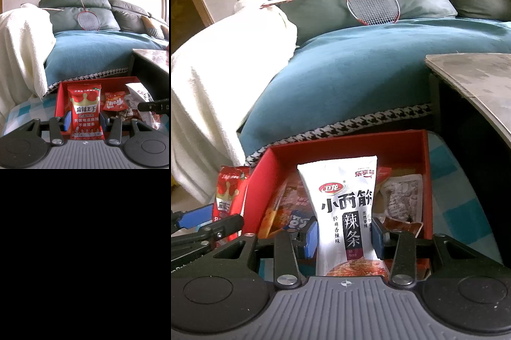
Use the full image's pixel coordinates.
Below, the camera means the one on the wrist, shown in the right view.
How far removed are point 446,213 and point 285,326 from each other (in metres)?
0.25

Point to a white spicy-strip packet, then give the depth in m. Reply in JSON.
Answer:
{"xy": [343, 209], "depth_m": 0.135}

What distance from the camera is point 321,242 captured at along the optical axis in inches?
4.92

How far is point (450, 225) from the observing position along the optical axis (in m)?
0.22

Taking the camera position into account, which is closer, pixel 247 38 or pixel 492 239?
pixel 492 239

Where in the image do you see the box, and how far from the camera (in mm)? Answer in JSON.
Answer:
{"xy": [402, 201], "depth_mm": 246}

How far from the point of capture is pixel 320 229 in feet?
0.42

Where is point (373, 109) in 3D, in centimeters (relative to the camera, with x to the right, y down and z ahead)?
(5.2, -9.8, 30.6)

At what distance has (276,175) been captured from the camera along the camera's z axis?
365 millimetres

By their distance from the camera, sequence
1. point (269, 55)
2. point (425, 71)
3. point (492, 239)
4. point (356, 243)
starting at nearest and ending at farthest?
point (356, 243), point (492, 239), point (425, 71), point (269, 55)

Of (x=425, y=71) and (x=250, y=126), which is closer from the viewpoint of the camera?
(x=425, y=71)

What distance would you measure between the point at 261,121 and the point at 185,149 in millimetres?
266

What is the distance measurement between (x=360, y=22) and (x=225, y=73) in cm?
54.9

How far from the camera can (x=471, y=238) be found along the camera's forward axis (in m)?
0.19

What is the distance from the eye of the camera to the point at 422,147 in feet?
0.82

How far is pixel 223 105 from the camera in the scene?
0.29 m

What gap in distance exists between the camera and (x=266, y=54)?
417 millimetres

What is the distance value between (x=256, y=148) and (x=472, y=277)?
1.245 feet

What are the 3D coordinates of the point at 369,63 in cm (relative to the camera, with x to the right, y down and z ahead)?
(4.5, -17.0, 27.9)
